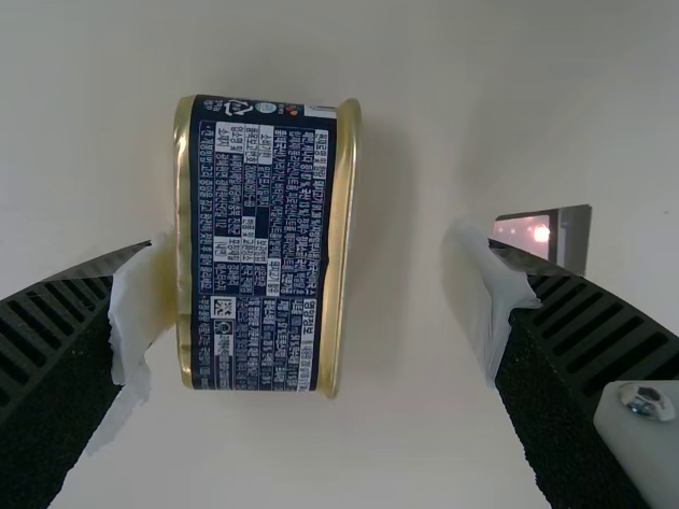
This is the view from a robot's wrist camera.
How much is the distance from point <375, 75> to point <481, 165>?
A: 10.0 cm B: 17.3 cm C: 3.3 cm D: 5.8 cm
D
Camera-to-point <375, 75> range?
A: 15.8 cm B: 8.0 cm
A
Can you measure point <286, 60> to point <463, 495>?
A: 90.5 cm B: 179.0 cm C: 23.1 cm D: 45.7 cm
C
